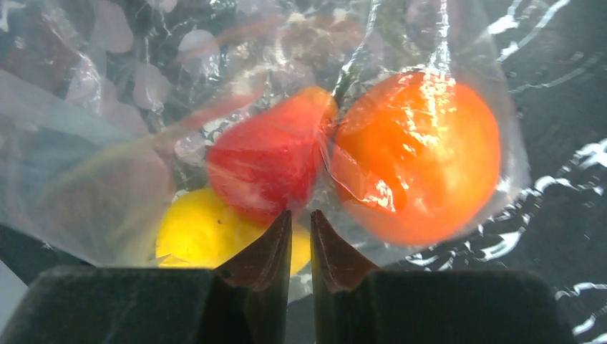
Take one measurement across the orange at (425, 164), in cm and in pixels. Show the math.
True span ≈ 7.9 cm
Edge pixels: (355, 102), (478, 211)
Span in pixels = √((478 − 355)² + (211 − 102)²) = 164 px
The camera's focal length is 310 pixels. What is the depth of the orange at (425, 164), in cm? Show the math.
Distance from the camera = focal length × true span / span in pixels = 310 × 7.9 / 164 = 14.9 cm
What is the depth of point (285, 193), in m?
0.148
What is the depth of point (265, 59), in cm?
17.5
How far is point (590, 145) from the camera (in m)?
0.167
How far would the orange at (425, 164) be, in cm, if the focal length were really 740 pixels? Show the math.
Distance from the camera = focal length × true span / span in pixels = 740 × 7.9 / 164 = 35.6 cm
